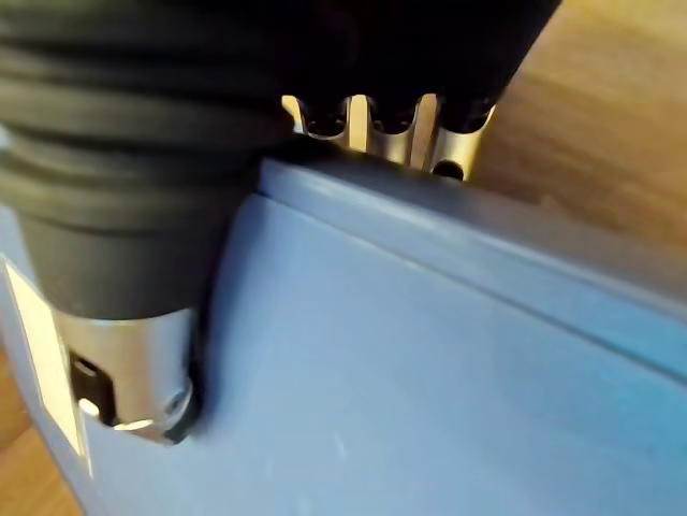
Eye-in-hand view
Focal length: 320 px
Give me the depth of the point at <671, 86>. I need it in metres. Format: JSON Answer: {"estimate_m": 0.120}
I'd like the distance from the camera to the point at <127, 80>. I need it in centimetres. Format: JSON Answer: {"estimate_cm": 4.6}
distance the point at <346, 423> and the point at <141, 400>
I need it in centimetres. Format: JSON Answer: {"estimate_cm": 5.3}
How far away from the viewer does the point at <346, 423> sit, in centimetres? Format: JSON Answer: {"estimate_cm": 7.0}
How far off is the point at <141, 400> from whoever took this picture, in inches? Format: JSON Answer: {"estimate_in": 3.2}
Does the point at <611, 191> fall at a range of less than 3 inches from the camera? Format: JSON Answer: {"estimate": false}
